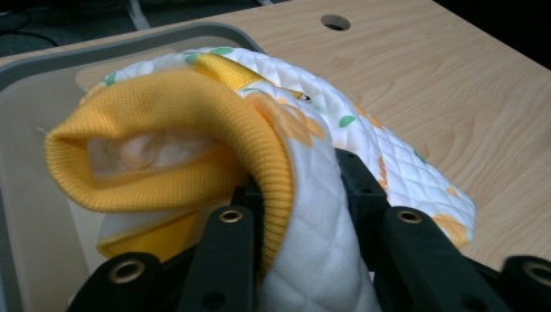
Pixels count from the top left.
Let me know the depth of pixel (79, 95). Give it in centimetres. ~22.2 centimetres
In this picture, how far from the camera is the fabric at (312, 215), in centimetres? ~7.1 centimetres
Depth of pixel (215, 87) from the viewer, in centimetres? ~9.0 centimetres
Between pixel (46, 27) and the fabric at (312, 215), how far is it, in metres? ~1.720 metres
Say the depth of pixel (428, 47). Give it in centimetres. ~44.3 centimetres
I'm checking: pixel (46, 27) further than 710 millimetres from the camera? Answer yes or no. yes
